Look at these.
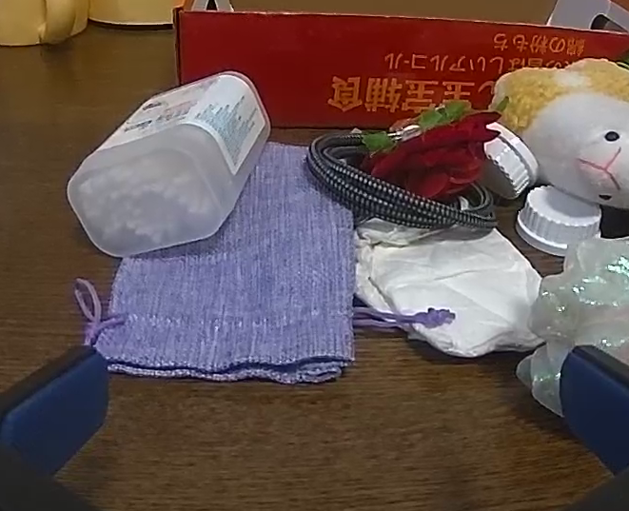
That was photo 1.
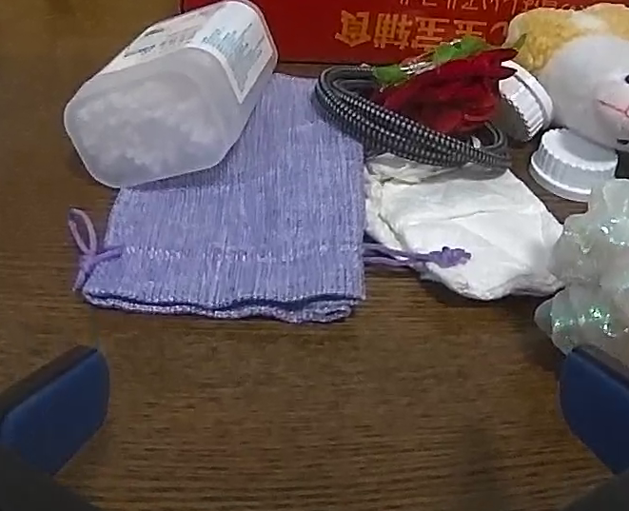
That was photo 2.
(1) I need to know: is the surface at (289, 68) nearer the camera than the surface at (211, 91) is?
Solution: no
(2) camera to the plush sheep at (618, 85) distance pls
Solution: around 26.9 centimeters
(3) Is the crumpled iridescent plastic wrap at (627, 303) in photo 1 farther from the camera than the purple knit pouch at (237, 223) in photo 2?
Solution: no
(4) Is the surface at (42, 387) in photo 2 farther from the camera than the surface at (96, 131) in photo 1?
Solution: no
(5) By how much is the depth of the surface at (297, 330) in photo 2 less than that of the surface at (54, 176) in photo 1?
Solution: 12.9 centimeters
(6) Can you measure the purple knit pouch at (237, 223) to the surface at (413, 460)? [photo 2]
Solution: around 10.7 centimeters
